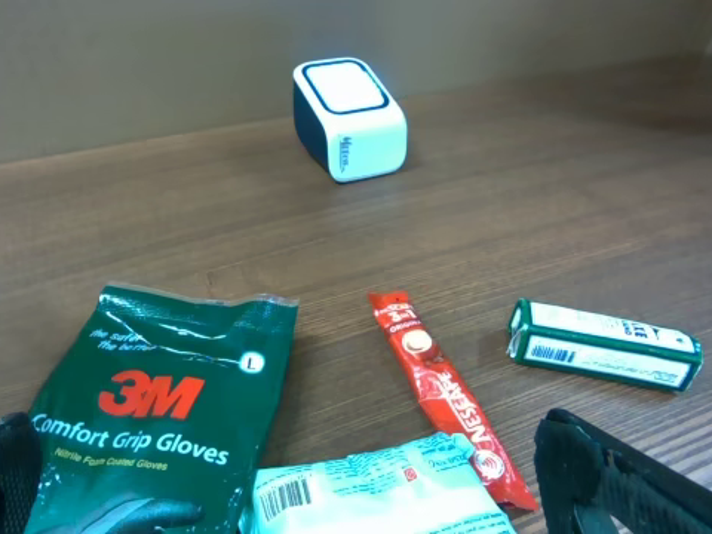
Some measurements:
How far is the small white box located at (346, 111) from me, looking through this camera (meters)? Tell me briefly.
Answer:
0.466 m or so.
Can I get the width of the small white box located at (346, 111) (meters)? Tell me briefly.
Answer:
That'd be about 0.112 m.
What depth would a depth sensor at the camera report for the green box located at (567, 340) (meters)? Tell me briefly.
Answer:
0.281 m from the camera.
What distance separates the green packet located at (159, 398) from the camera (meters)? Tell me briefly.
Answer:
Close to 0.262 m.
